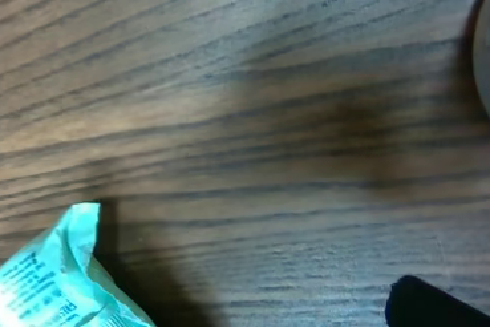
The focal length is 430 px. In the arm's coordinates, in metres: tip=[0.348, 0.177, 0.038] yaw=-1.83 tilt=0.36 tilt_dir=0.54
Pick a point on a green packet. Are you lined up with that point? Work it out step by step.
Green packet: at (49, 322)
Where the gripper would land: (221, 223)
Gap right in the image: about -0.047 m
Gap up in the image: about -0.027 m
Image right, in the arm's axes = (cos(yaw), sin(yaw)) = (cos(-1.83), sin(-1.83)) = (-0.256, -0.967)
Image up, in the arm's axes = (-sin(yaw), cos(yaw)) = (0.967, -0.256)
Move = gap right * image right + gap up * image up = -0.047 * (-0.256, -0.967) + (-0.027) * (0.967, -0.256) = (-0.014, 0.052) m
New position = tip + move = (0.348, 0.177) + (-0.014, 0.052) = (0.334, 0.229) m
Distance to move = sqrt((-0.014)^2 + 0.052^2) = 0.054 m
Lined up (within 0.02 m)? 0.054 >= 0.02, so no
